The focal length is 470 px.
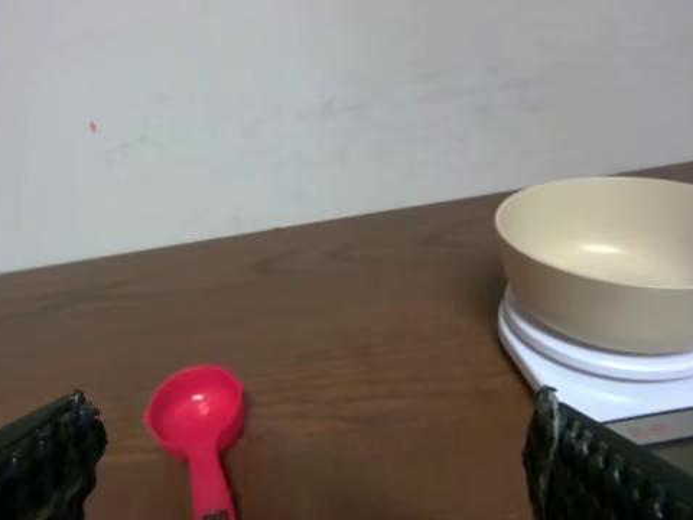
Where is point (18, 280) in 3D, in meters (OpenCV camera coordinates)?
(-0.420, 0.027, 0.570)

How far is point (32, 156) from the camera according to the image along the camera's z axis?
1.757 ft

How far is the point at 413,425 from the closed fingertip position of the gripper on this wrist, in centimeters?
24.1

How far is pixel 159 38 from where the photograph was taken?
50.4cm

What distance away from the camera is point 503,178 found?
64.5 centimetres

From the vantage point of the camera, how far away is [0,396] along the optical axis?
1.247 feet

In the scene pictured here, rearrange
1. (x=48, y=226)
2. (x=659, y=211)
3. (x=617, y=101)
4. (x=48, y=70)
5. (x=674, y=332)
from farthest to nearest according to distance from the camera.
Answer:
(x=617, y=101) > (x=48, y=226) > (x=48, y=70) > (x=659, y=211) > (x=674, y=332)

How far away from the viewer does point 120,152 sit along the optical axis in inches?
21.65

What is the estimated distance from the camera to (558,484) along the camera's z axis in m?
0.091

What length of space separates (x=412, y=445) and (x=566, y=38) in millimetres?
519

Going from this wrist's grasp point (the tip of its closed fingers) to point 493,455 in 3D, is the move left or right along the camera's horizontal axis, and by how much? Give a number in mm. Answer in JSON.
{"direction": "right", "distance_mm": 96}

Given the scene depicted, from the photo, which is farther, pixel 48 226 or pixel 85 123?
pixel 48 226

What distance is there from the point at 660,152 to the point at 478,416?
548 mm

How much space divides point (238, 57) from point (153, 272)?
0.271 metres

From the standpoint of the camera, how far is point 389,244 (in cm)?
55.2

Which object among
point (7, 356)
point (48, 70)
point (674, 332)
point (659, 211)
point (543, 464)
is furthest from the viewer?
point (48, 70)

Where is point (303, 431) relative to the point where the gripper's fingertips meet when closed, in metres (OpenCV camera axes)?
(-0.023, 0.084, 0.226)

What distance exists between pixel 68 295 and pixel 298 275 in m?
0.273

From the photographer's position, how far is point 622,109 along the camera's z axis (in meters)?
0.628

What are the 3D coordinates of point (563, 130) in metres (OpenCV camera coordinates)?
(0.282, -0.169, 0.627)

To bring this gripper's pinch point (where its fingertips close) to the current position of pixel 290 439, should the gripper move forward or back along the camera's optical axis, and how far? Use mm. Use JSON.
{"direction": "forward", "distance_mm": 220}

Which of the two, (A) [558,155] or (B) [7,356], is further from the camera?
(A) [558,155]

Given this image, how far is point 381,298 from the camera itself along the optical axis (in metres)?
0.455

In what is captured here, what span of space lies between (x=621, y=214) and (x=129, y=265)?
1.746 feet

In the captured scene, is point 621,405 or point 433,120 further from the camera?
point 433,120

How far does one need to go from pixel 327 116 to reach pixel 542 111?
276mm

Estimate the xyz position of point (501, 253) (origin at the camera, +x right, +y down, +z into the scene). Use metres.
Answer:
(0.106, -0.004, 0.330)
